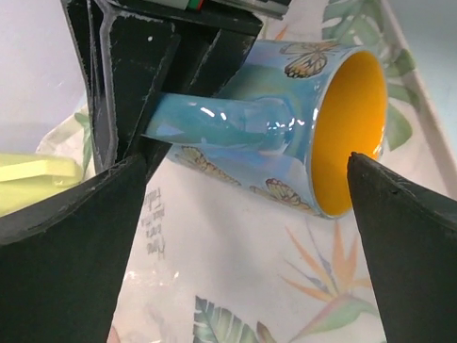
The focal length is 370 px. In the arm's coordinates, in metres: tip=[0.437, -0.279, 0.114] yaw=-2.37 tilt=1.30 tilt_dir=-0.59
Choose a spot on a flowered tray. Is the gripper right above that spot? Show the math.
Flowered tray: pixel (231, 267)
Spot straight below the gripper: (249, 164)
Error right in the picture ≈ -0.087 m
Error up in the picture ≈ -0.044 m
Picture right, in the arm's axes = (cos(yaw), sin(yaw)) = (cos(-2.37), sin(-2.37)) = (-0.717, -0.697)
Picture up, in the arm's axes = (-sin(yaw), cos(yaw)) = (0.697, -0.717)
Move = error right * picture right + error up * picture up = -0.087 * (-0.717, -0.697) + (-0.044) * (0.697, -0.717) = (0.032, 0.092) m
New position = tip + move = (0.437, -0.279) + (0.032, 0.092) = (0.469, -0.187) m
Distance to move = sqrt(0.032^2 + 0.092^2) = 0.097 m
Lined up (within 0.02 m)? 0.097 >= 0.02, so no
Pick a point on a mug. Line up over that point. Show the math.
Mug: pixel (304, 105)
Spot straight below the gripper: (249, 164)
Error right in the picture ≈ 0.029 m
Error up in the picture ≈ 0.017 m
Picture right, in the arm's axes = (cos(yaw), sin(yaw)) = (cos(-2.37), sin(-2.37)) = (-0.717, -0.697)
Picture up, in the arm's axes = (-sin(yaw), cos(yaw)) = (0.697, -0.717)
Move = error right * picture right + error up * picture up = 0.029 * (-0.717, -0.697) + 0.017 * (0.697, -0.717) = (-0.009, -0.032) m
New position = tip + move = (0.437, -0.279) + (-0.009, -0.032) = (0.428, -0.311) m
Distance to move = sqrt((-0.009)^2 + (-0.032)^2) = 0.033 m
Lined up already (within 0.02 m)? 0.033 >= 0.02, so no
